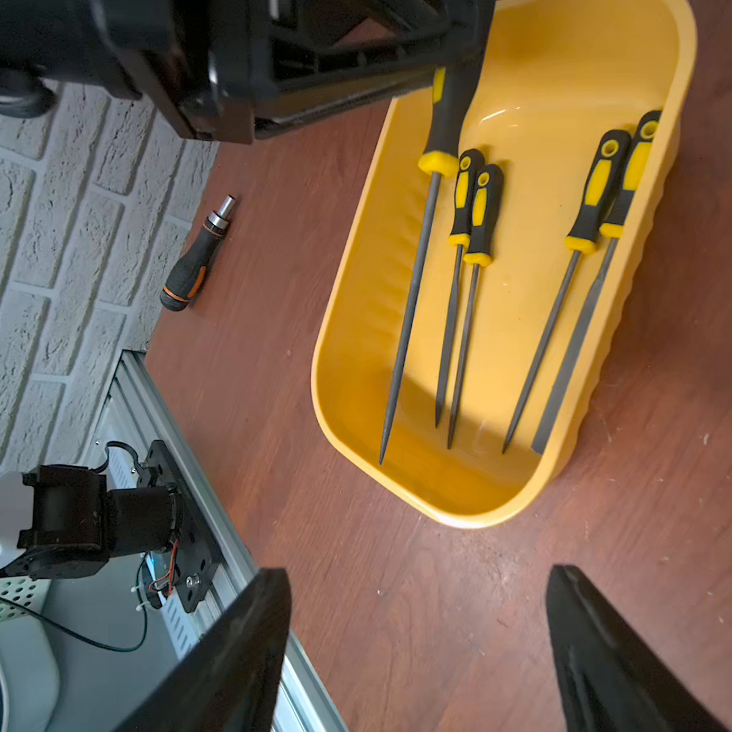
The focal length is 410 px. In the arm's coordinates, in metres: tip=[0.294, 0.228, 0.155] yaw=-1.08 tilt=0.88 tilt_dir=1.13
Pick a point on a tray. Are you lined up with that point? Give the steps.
Tray: at (584, 62)
Spot straight below the gripper: (588, 517)
Error right in the image ≈ 0.021 m
Error up in the image ≈ 0.224 m
Image right, in the arm's axes = (cos(yaw), sin(yaw)) = (cos(-1.08), sin(-1.08)) = (0.471, -0.882)
Image up, in the arm's axes = (-sin(yaw), cos(yaw)) = (0.882, 0.471)
Move = error right × image right + error up × image up = 0.021 × (0.471, -0.882) + 0.224 × (0.882, 0.471) = (0.207, 0.087) m
New position = tip + move = (0.294, 0.228) + (0.207, 0.087) = (0.501, 0.315) m
Length of the move = √(0.207² + 0.087²) = 0.225 m
Lined up (within 0.02 m)? 0.225 ≥ 0.02, so no
